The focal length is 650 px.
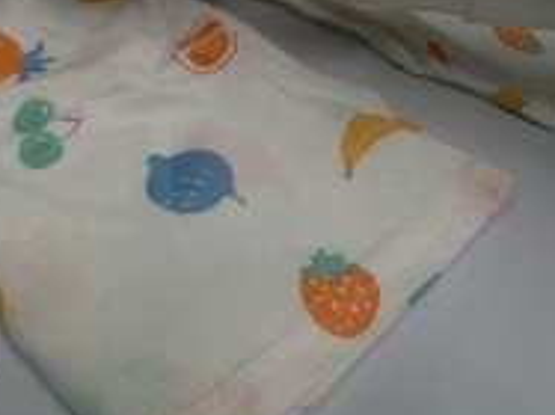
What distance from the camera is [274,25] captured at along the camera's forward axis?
0.284 m

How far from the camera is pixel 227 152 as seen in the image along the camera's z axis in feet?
0.712

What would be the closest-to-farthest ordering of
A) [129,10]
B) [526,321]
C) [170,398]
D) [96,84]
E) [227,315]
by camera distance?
1. [170,398]
2. [227,315]
3. [526,321]
4. [96,84]
5. [129,10]

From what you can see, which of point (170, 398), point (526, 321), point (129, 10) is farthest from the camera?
point (129, 10)

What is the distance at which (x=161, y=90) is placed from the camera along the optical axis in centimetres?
23.1

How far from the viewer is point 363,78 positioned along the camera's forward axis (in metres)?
0.267

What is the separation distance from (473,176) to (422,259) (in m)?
0.046

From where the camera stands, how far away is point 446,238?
20.9 cm

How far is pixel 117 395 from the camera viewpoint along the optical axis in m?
0.150

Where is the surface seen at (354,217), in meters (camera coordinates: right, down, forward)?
(0.024, 0.003, 0.208)

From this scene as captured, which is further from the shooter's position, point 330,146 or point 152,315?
point 330,146

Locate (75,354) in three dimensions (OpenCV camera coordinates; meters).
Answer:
(-0.049, 0.036, 0.156)

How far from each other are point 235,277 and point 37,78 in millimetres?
107

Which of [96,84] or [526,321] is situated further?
[96,84]

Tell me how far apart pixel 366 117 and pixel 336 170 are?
3.1 centimetres

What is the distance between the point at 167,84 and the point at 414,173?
9.4 cm

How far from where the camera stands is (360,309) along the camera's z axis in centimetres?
18.2

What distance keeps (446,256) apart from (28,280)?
124mm

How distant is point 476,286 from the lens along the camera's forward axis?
0.201 metres

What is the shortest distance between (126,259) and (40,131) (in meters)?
0.061

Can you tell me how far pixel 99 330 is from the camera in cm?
16.3

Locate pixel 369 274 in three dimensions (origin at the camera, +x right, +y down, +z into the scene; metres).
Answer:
(0.027, 0.020, 0.193)

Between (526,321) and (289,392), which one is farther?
(526,321)
